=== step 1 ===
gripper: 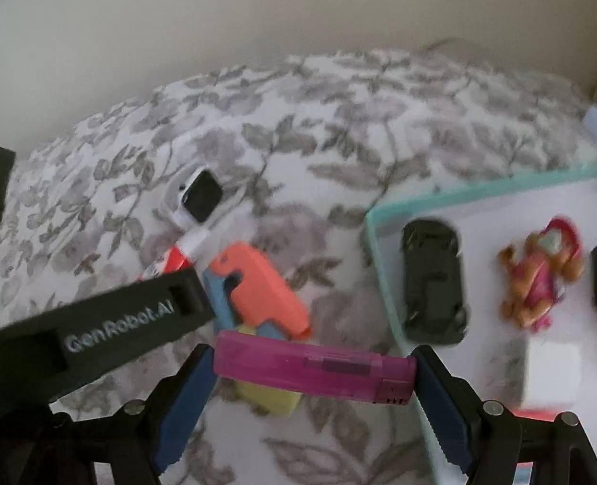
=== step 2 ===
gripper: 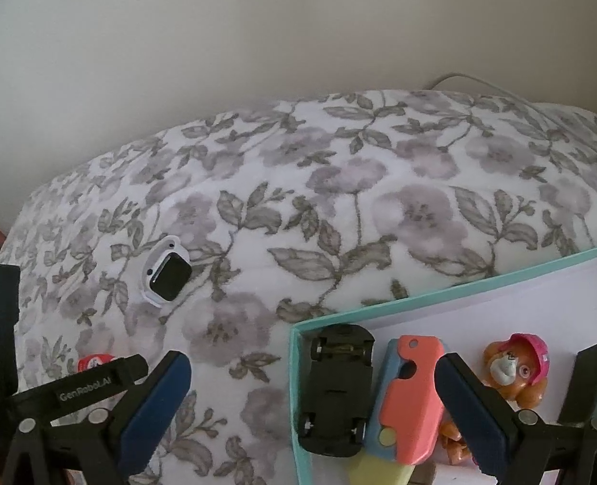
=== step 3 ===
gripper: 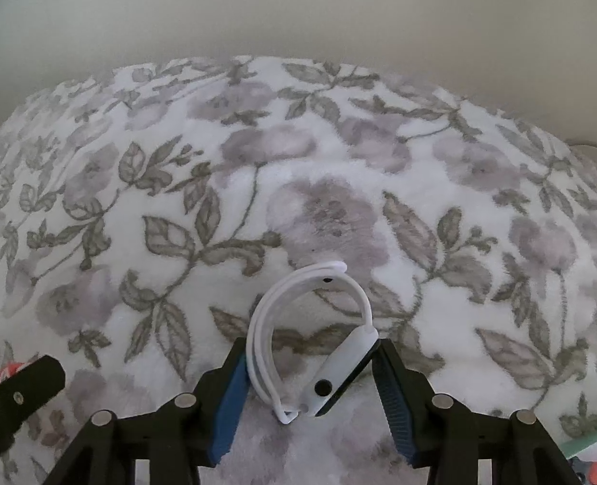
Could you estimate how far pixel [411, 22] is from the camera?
~21.9cm
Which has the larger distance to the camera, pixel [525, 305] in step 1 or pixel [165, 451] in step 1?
pixel [525, 305] in step 1
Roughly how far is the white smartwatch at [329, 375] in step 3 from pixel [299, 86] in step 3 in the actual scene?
~23.7cm
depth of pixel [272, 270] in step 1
~17.2cm
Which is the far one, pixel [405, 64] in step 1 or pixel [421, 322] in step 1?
pixel [405, 64] in step 1
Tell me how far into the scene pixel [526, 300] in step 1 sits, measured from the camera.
~12.7cm
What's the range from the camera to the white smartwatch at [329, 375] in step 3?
~9.2cm
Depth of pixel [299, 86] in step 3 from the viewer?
~23.9cm
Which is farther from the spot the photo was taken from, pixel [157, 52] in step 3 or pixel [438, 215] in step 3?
pixel [157, 52] in step 3
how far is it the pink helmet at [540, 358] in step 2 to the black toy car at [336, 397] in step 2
~11.2cm
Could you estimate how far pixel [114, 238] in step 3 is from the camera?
~16.9cm
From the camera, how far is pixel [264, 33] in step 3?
~27.5cm
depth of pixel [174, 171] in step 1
~26.1cm
